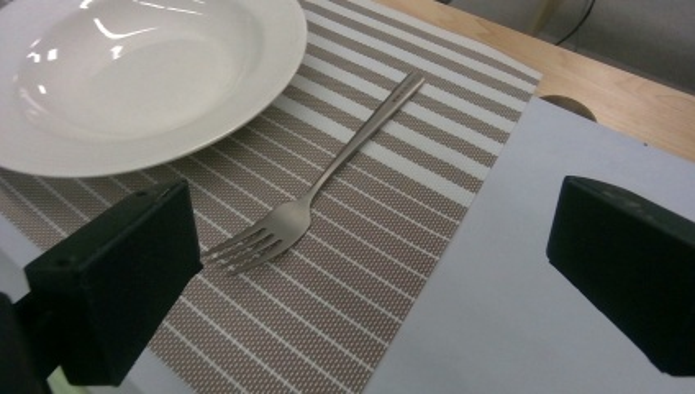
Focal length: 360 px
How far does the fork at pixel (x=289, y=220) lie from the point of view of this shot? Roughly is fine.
The camera is separated from the fork at pixel (x=289, y=220) by 0.20m.
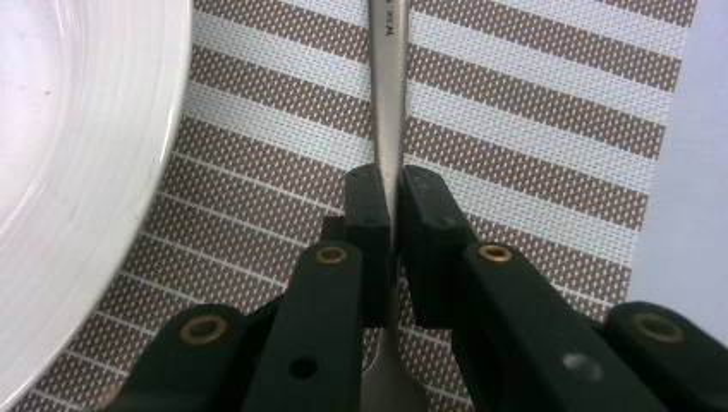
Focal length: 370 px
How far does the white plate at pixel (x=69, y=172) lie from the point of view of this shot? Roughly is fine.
The camera is separated from the white plate at pixel (x=69, y=172) by 0.08m.
